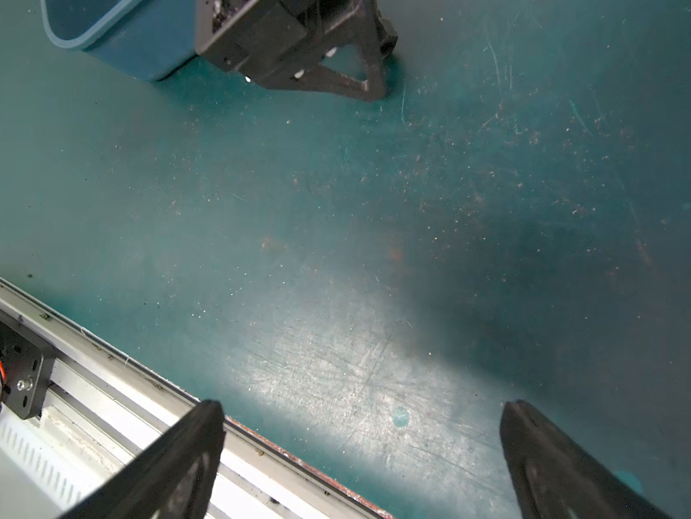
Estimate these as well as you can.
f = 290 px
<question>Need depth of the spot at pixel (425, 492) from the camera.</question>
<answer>17.3 centimetres</answer>
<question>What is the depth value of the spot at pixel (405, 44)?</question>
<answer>20.3 centimetres</answer>
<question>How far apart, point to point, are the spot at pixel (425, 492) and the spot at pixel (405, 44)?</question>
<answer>27.3 centimetres</answer>
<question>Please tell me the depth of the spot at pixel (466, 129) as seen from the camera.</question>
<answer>18.4 centimetres</answer>
